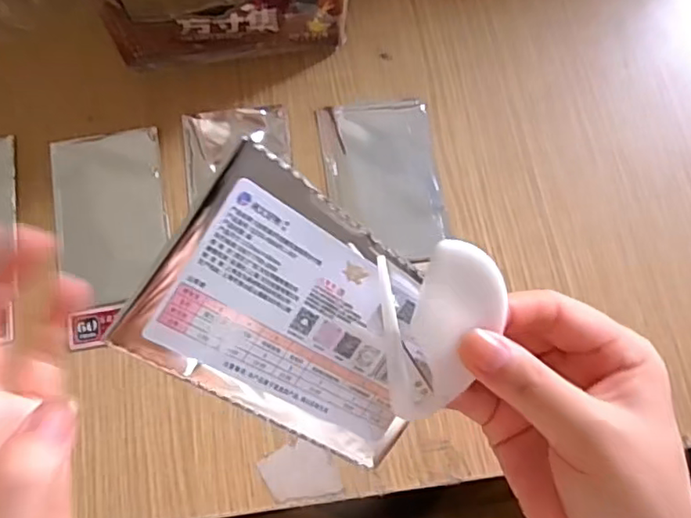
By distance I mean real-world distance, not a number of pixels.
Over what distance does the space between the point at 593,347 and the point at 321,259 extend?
0.377ft

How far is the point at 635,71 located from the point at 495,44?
10.2 cm

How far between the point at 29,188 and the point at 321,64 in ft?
0.727

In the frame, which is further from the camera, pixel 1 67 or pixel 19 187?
pixel 1 67

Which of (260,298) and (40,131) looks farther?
(40,131)

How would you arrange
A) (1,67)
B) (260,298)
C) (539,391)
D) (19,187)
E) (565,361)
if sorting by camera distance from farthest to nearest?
(1,67), (19,187), (565,361), (539,391), (260,298)

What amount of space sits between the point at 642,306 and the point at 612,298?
1.9 cm

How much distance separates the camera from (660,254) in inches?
15.49

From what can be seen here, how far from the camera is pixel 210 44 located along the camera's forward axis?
411mm

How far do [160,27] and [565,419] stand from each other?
348 mm

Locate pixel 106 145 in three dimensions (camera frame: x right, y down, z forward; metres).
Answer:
(-0.166, -0.079, 0.399)

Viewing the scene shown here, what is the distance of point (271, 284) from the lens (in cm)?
18.5

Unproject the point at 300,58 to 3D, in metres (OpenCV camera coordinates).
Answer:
(-0.033, -0.148, 0.431)

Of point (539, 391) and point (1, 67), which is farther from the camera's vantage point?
point (1, 67)

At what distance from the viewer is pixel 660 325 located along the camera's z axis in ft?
1.239

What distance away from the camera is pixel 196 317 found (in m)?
0.177

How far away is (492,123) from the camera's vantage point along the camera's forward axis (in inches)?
16.55

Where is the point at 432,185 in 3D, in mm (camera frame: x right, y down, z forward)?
(59, -50, 400)

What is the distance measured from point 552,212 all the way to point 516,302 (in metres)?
0.198

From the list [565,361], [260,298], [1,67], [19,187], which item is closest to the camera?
[260,298]

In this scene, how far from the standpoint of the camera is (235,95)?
1.371ft

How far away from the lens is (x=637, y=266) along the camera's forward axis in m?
0.391

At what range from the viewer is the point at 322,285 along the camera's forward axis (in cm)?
19.3
